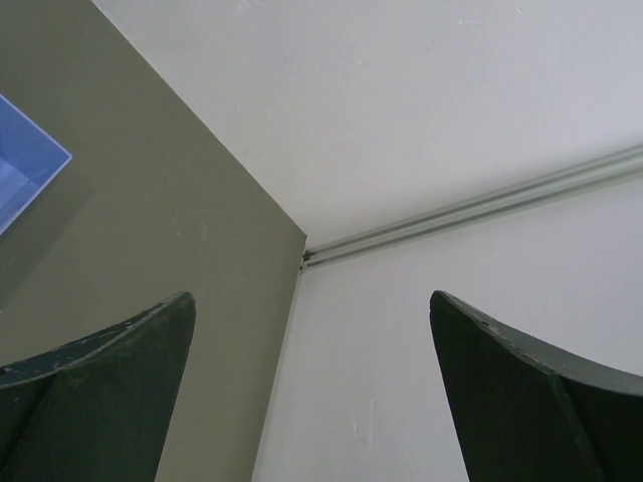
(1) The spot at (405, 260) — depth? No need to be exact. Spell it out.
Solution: sixty-seven centimetres
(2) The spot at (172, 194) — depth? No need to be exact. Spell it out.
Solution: fifty-two centimetres
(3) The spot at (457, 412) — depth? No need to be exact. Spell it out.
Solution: twelve centimetres
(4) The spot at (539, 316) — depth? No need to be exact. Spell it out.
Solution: forty-nine centimetres
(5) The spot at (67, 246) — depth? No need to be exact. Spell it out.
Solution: thirty-nine centimetres
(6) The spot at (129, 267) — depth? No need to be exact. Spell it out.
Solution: forty-four centimetres
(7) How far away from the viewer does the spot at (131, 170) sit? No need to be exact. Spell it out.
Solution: forty-eight centimetres
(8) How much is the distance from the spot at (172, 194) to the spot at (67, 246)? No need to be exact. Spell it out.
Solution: sixteen centimetres
